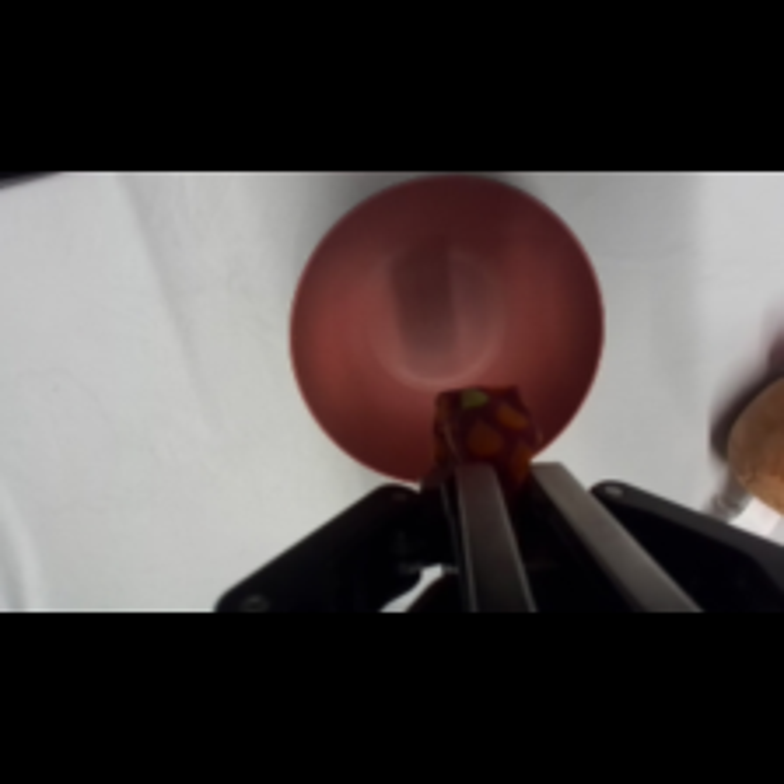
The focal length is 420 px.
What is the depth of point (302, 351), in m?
0.244
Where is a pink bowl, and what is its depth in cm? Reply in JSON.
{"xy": [425, 288], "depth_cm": 28.0}
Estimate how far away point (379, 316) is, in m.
0.285
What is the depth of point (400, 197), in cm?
22.2
